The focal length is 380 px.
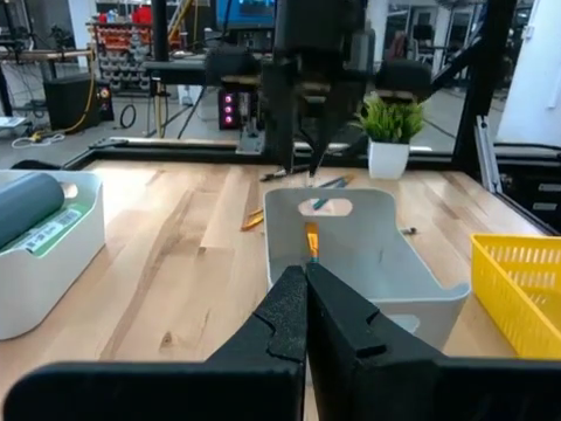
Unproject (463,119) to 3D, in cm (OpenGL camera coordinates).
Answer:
(33.5, 16.6, -70.6)

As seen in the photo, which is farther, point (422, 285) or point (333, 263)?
point (333, 263)

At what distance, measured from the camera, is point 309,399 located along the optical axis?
257mm

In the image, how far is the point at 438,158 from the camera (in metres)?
0.746

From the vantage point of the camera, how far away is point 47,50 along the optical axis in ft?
10.362

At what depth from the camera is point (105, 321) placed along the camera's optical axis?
12.98 inches

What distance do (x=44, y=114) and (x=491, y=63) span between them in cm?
396.2

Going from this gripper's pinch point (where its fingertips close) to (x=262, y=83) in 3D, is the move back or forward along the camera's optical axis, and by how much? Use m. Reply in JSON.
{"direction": "forward", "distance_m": 0.210}

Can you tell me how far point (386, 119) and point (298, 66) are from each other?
374 millimetres

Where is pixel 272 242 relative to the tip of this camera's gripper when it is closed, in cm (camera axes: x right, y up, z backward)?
(-1.5, -1.5, -29.9)

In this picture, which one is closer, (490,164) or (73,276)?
(73,276)

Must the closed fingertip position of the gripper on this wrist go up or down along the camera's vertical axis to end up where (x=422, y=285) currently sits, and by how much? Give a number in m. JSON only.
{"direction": "down", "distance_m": 0.045}

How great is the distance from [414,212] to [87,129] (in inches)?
142.96

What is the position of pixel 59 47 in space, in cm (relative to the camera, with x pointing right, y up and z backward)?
(-203.0, 149.4, -337.2)

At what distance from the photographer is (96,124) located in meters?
3.545

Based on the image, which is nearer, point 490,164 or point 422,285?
point 422,285

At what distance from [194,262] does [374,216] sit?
8.00 inches

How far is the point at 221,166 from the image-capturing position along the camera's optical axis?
2.322ft

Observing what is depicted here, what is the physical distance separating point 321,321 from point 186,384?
0.046 metres

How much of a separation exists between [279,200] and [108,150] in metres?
0.482

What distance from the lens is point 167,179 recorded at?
25.25 inches

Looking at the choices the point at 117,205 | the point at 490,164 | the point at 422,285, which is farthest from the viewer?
the point at 490,164

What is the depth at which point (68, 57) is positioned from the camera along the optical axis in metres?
3.235

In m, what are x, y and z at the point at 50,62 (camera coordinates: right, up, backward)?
(-2.068, 1.331, -3.310)

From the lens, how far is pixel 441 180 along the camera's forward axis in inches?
26.97

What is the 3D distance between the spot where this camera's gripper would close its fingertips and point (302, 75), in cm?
23.5

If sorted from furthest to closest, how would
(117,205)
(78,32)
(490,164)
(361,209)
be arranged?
(78,32) > (490,164) > (117,205) > (361,209)
